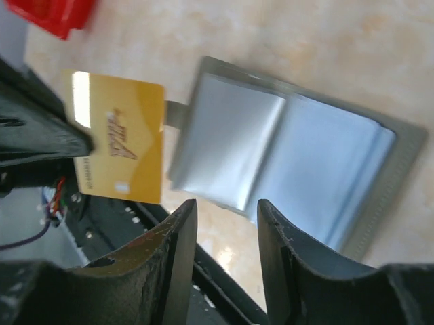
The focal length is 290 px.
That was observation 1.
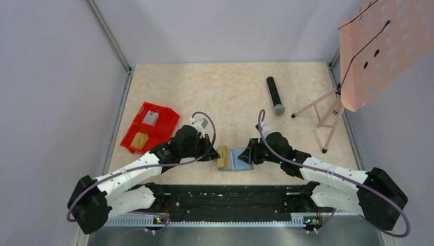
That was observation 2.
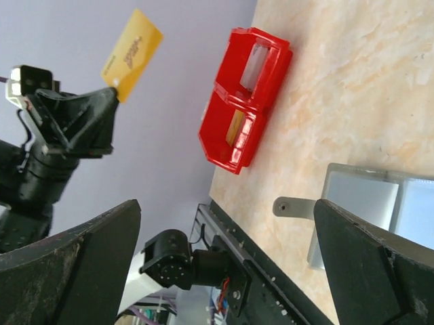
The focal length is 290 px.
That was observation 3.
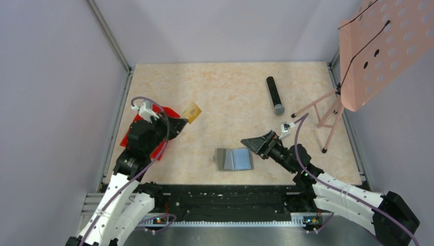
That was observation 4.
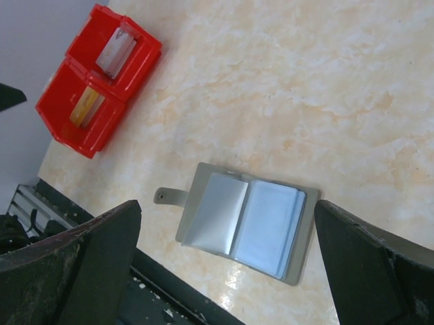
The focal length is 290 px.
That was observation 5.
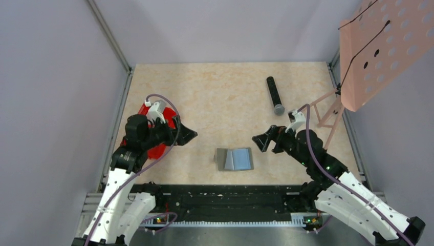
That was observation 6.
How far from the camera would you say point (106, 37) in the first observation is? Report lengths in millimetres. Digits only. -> 368
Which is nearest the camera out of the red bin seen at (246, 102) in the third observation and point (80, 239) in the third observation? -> point (80, 239) in the third observation
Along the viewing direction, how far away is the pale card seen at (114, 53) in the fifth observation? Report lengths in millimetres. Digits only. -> 583
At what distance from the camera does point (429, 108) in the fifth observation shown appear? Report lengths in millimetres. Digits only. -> 269
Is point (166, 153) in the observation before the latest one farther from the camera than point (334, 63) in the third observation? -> yes
